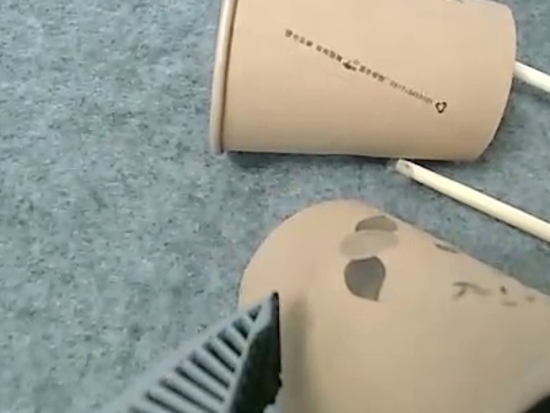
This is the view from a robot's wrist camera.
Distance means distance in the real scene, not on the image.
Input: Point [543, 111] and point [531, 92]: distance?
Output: 1.0 cm
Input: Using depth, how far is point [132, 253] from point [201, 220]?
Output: 2.5 cm
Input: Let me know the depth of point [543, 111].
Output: 23.1 cm
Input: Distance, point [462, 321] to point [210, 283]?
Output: 10.9 cm
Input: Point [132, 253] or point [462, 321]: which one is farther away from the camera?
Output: Point [132, 253]
